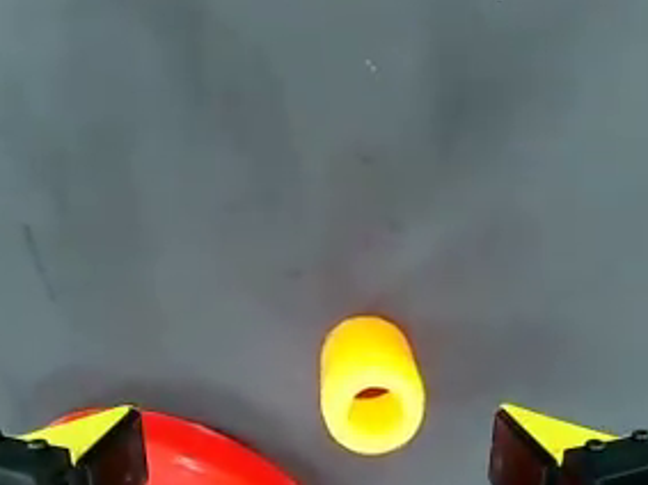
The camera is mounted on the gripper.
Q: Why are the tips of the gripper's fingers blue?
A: The gripper's fingertips aren't blue; they are bright yellow and black.
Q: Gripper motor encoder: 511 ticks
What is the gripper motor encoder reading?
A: The gripper motor encoder reads 511 ticks.
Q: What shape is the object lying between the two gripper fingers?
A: A hollow cylinder
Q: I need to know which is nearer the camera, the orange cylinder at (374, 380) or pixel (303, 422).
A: The orange cylinder at (374, 380)
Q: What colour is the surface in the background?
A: The surface is grey.
